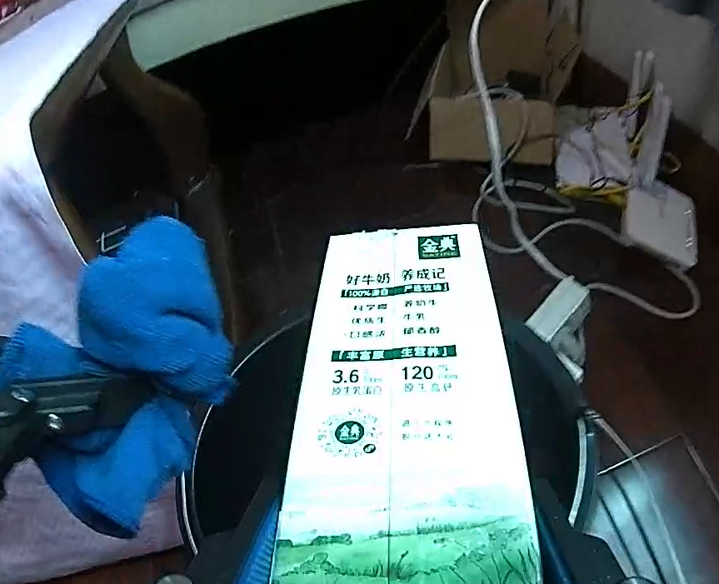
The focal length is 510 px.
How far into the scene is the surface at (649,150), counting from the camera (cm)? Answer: 64.3 centimeters
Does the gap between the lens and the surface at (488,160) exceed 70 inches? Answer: nope
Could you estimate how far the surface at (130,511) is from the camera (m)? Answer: 0.134 meters
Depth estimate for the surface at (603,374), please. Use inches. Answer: 20.9 inches
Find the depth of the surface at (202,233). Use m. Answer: 0.681 meters
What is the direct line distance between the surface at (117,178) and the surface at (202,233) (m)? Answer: 0.249 meters
